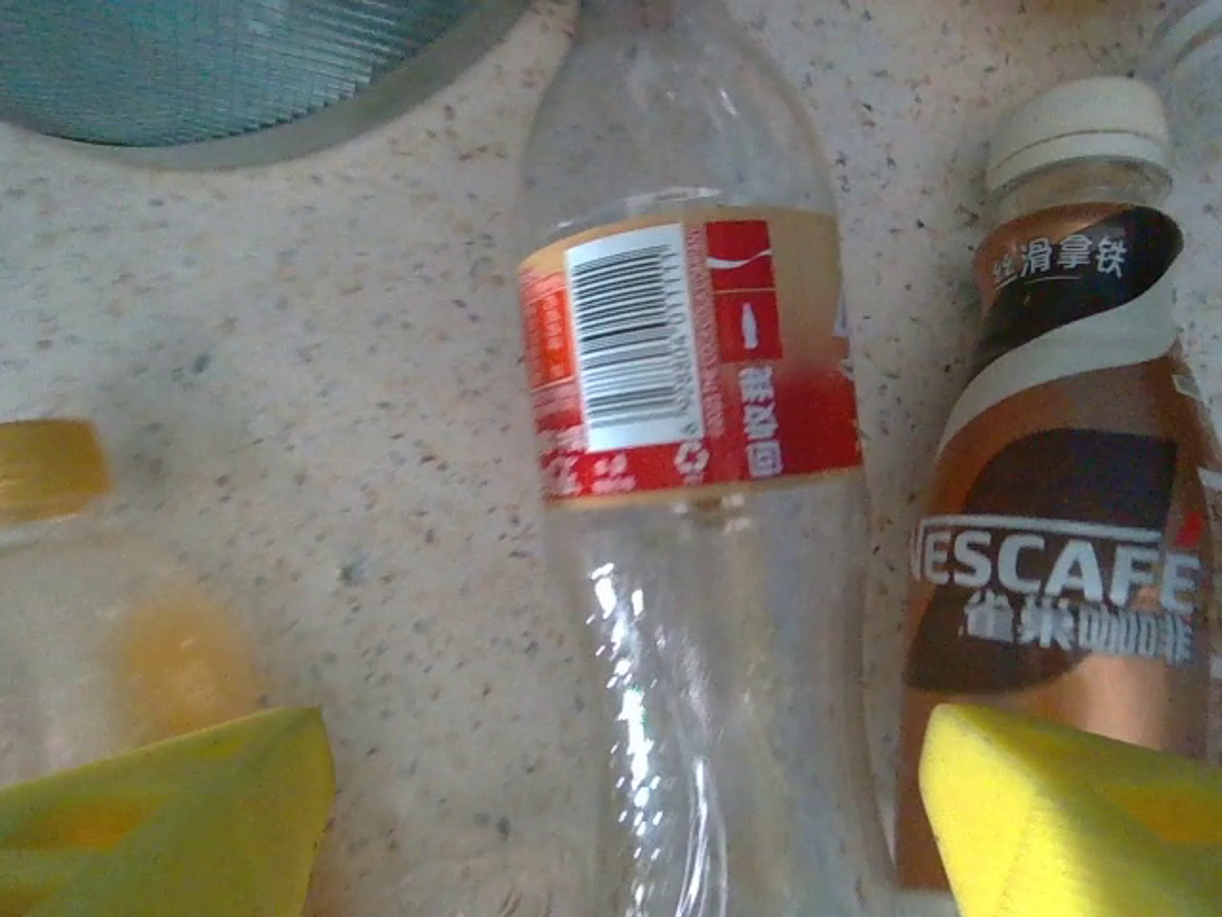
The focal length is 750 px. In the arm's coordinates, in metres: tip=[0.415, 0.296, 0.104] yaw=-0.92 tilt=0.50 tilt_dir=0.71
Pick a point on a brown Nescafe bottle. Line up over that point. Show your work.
Brown Nescafe bottle: pixel (1058, 554)
Where the gripper would land: (630, 673)
Offset right in the picture ≈ 0.071 m
Offset up in the picture ≈ 0.020 m
Picture right, in the arm's axes = (cos(yaw), sin(yaw)) = (cos(-0.92), sin(-0.92)) = (0.606, -0.796)
Picture up, in the arm's axes = (-sin(yaw), cos(yaw)) = (0.796, 0.606)
Move = offset right × picture right + offset up × picture up = 0.071 × (0.606, -0.796) + 0.020 × (0.796, 0.606) = (0.059, -0.044) m
Goal = tip + move = (0.415, 0.296) + (0.059, -0.044) = (0.474, 0.252) m
Length of the move = √(0.059² + (-0.044)²) = 0.074 m
Lined up before moving (within 0.02 m)? 0.074 ≥ 0.02, so no
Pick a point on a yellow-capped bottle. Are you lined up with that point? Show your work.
Yellow-capped bottle: pixel (60, 574)
Where the gripper would land: (630, 673)
Offset right in the picture ≈ -0.144 m
Offset up in the picture ≈ 0.013 m
Picture right, in the arm's axes = (cos(yaw), sin(yaw)) = (cos(-0.92), sin(-0.92)) = (0.606, -0.796)
Picture up, in the arm's axes = (-sin(yaw), cos(yaw)) = (0.796, 0.606)
Move = offset right × picture right + offset up × picture up = -0.144 × (0.606, -0.796) + 0.013 × (0.796, 0.606) = (-0.077, 0.123) m
Goal = tip + move = (0.415, 0.296) + (-0.077, 0.123) = (0.338, 0.419) m
Length of the move = √((-0.077)² + 0.123²) = 0.145 m
Lined up (within 0.02 m)? 0.145 ≥ 0.02, so no
